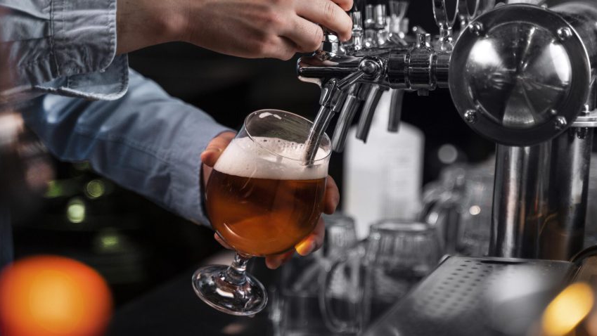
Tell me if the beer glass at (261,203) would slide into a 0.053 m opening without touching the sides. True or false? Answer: false
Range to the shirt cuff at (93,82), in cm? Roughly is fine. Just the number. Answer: 112
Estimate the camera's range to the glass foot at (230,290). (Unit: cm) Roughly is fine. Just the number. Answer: 110
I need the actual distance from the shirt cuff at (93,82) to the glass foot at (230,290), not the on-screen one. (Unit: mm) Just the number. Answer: 226
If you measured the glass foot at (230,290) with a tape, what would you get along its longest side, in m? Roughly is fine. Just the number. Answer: 0.07
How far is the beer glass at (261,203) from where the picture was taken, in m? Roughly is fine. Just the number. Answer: 1.03
